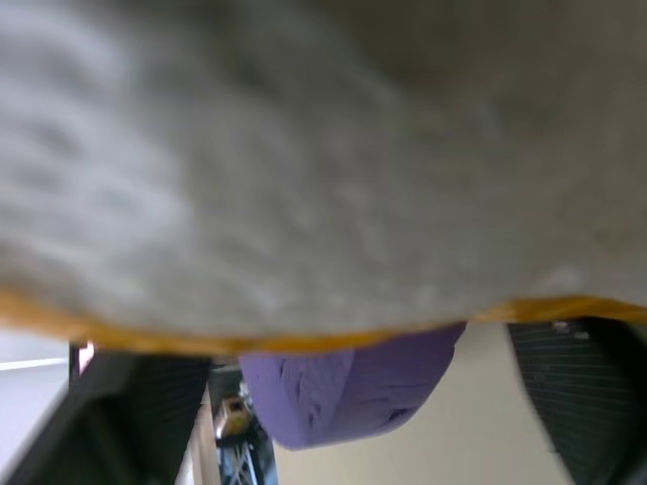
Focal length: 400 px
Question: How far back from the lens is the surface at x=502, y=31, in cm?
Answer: Roughly 3.3 cm.

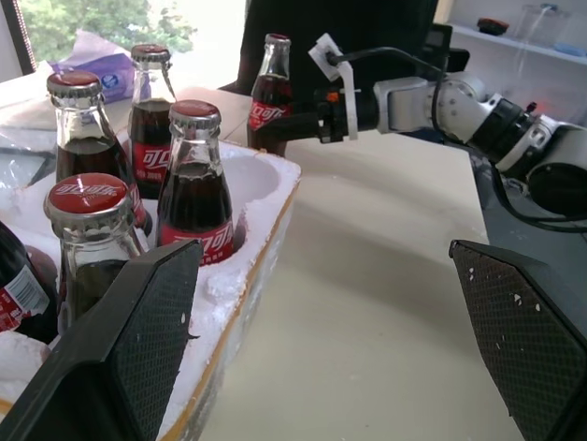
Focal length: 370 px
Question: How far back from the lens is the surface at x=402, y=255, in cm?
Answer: Roughly 40.1 cm.

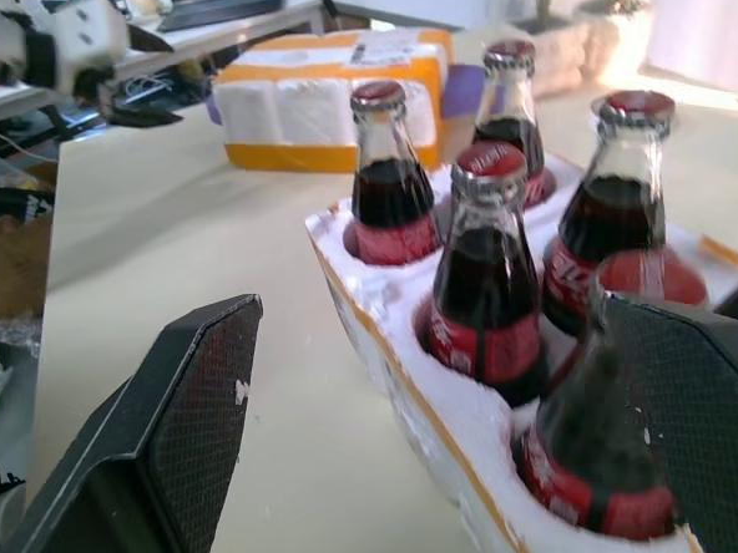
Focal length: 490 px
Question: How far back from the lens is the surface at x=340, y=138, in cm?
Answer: Roughly 51.8 cm.

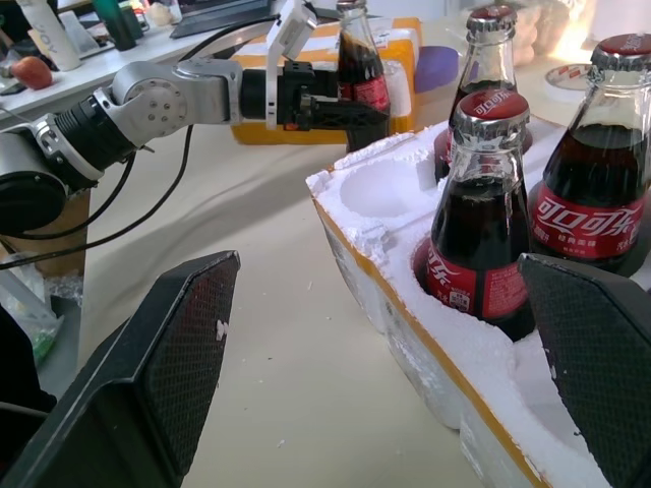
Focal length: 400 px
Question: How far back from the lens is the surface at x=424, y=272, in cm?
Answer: Roughly 21.9 cm.

